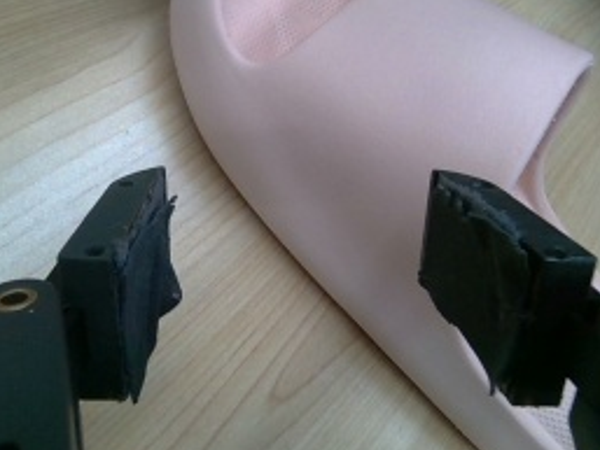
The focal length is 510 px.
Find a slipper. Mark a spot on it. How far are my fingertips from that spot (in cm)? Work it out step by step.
Where the fingertips would meet: pixel (292, 209), depth ~ 11.2 cm
Slipper: pixel (365, 78), depth ~ 15.2 cm
Forward = object depth - fingertip depth = 15.2 - 11.2 = 4.0 cm
Right of the fingertips ~ 2.5 cm
Down from the fingertips ~ -3.9 cm
Total distance = sqrt(forward**2 + right**2 + down**2) = sqrt(4.0**2 + 2.5**2 + (-3.9)**2) = 6.1 cm
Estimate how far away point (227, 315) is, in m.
0.166
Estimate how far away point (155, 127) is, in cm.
18.0
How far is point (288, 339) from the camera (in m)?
0.171
